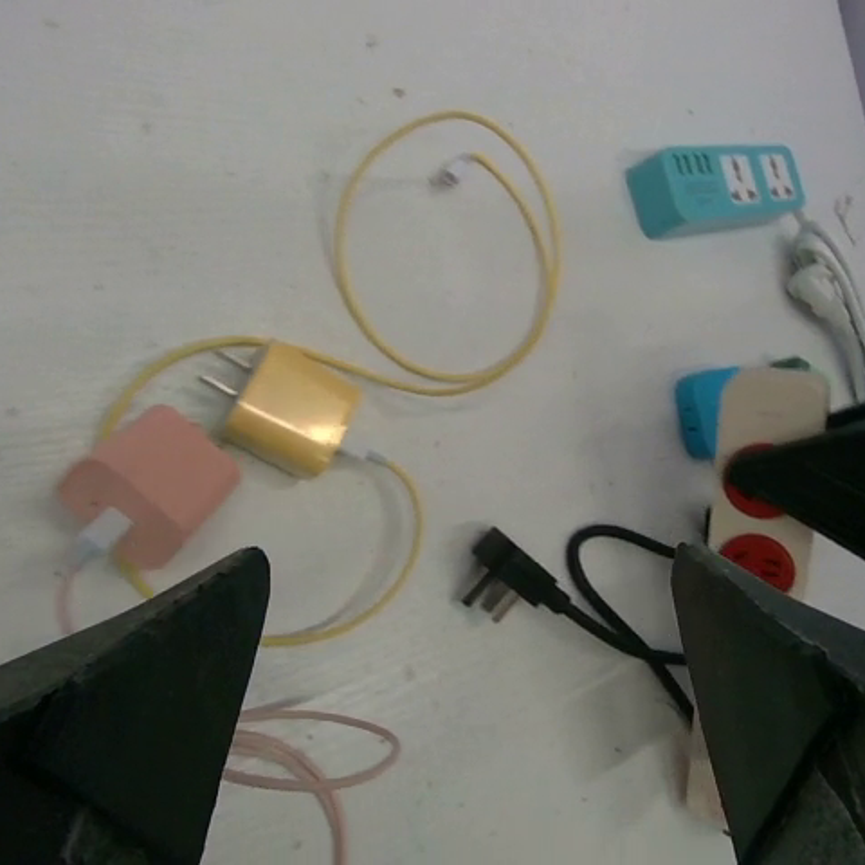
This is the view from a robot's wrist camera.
Suppose a bug flipped the camera feed horizontally. Would the yellow plug at pixel (292, 409) then show up to the right or left of the pink plug at pixel (161, 473)?
left
If the image were rotated 180 degrees, which side of the black plug at pixel (512, 575) would the yellow plug at pixel (292, 409) be on, left or right?
right
If the black plug at pixel (512, 575) were pushed straight away from the pink plug at pixel (161, 473), which way would it move from the camera's view, right or left?
right
